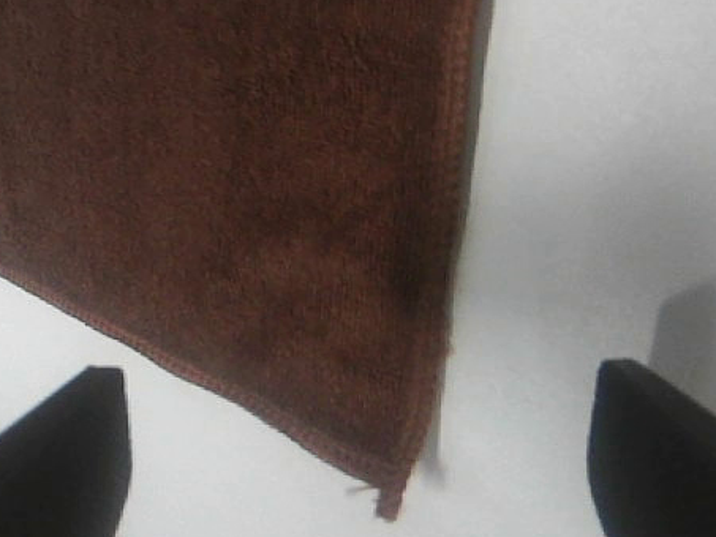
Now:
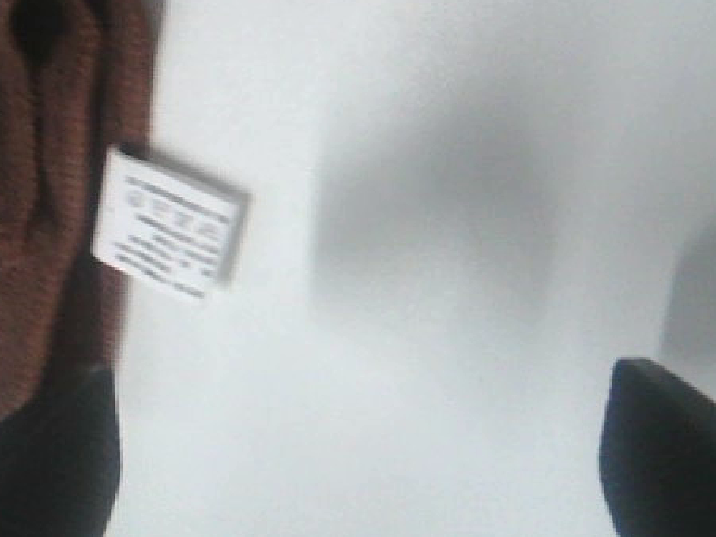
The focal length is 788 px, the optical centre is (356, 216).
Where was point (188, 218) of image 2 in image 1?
out of view
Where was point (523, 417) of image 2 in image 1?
[713, 36]
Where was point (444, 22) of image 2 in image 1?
out of view
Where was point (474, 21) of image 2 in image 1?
out of view
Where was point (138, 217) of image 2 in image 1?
out of view
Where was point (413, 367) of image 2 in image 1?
out of view
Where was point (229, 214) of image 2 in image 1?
out of view
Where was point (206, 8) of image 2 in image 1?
out of view
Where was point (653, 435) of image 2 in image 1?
on the gripper
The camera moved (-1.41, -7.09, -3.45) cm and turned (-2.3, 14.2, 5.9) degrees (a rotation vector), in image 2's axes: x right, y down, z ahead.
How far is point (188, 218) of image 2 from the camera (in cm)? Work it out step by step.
Match in image 1: out of view, so can't triangulate
Depth ≈ 16.7 cm
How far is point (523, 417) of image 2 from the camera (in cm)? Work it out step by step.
Match in image 1: (713, 36)
Lens distortion: small
Corrected for the turn = (713, 36) rotated by (2.3, -14.2, -5.9) degrees = (480, -7)
Disparity in y = -7 − 417 = -424 px
Pixels from centre = -7 − 216 = -223 px
Depth = (focal length × move down − pixels from centre × move ahead) / disparity = (788 × (-7.09) − (-223) × (-3.45)) / (-424) = (-5586.92 − 769.35) / (-424) = -6356.27 / (-424) = 15.0 cm
